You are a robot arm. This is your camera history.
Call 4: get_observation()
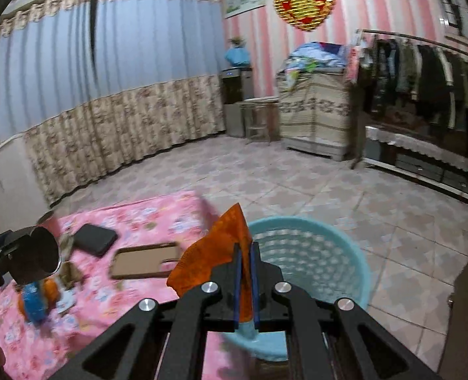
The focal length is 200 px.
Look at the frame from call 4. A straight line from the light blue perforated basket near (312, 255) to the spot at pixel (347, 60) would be 5.7 feet long.
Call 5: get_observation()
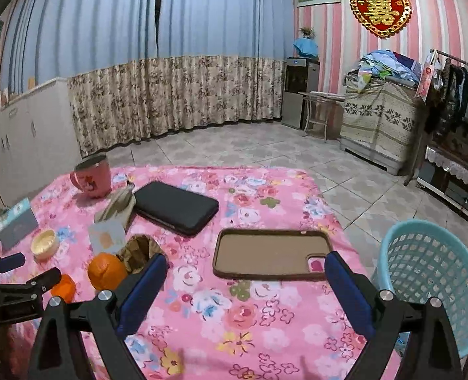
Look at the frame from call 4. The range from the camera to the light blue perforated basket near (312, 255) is 1.2 feet.
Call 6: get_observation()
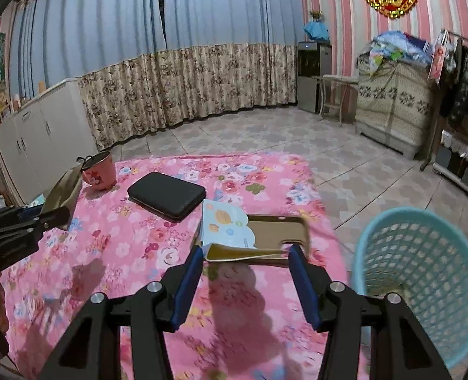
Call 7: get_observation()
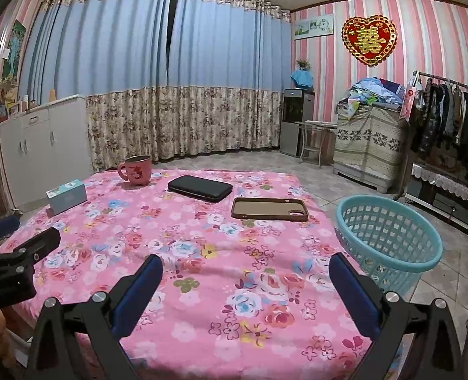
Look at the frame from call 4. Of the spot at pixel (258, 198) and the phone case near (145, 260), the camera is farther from the spot at pixel (258, 198).
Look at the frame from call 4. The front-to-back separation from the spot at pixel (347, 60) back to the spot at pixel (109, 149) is 2.6 feet.
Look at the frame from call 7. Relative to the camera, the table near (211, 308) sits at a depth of 0.6 feet.
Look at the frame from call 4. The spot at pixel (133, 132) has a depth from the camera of 7.4 feet.
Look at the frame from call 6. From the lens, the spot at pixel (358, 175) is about 3.9 feet away.
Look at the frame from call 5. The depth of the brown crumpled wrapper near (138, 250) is 0.7 feet.
